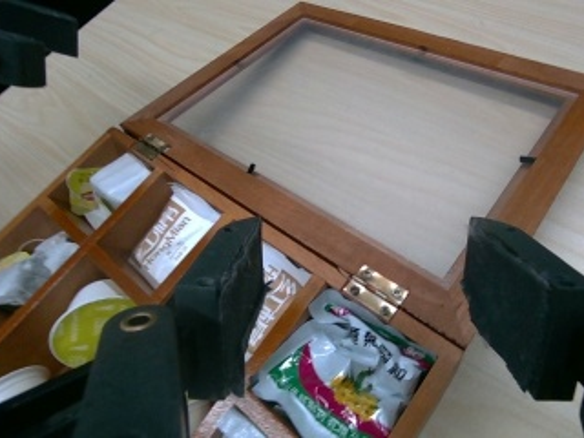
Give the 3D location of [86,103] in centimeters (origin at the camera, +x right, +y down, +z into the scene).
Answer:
(-19.5, -11.1, 39.7)

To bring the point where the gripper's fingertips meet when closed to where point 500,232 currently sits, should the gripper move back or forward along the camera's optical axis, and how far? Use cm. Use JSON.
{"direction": "back", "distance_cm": 3.2}

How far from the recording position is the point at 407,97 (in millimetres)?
279

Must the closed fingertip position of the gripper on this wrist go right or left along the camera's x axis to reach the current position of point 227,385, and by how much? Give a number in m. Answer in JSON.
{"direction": "left", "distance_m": 0.031}

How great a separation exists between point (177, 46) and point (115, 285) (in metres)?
0.264

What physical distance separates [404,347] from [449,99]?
18.4 centimetres

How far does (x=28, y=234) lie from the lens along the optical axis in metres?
0.268

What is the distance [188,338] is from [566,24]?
334mm

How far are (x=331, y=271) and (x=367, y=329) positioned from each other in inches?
1.18

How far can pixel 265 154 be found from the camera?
0.965 feet

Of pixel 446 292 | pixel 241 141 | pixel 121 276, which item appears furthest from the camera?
pixel 241 141

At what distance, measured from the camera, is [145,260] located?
238 millimetres

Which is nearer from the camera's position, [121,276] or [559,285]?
[559,285]

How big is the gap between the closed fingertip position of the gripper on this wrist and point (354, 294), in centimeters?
6.5

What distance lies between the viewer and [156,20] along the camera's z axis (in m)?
0.435

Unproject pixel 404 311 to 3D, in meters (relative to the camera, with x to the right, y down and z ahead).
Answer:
(0.047, 0.038, 0.162)

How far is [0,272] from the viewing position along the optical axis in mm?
244

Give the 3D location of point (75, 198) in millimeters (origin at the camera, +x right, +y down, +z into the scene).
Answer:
(-142, -14, 276)

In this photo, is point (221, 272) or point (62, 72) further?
point (62, 72)

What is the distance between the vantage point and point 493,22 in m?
0.289

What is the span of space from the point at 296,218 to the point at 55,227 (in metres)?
0.171

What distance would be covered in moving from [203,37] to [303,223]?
0.280 meters

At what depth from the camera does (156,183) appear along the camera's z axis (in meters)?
0.243

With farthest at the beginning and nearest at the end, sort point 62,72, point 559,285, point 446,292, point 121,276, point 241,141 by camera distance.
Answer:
point 62,72 → point 241,141 → point 121,276 → point 446,292 → point 559,285

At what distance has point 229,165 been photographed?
236mm

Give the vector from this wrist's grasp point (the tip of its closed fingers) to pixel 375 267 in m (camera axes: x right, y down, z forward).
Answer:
(0.018, 0.015, 0.064)

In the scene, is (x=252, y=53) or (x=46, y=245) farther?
(x=252, y=53)
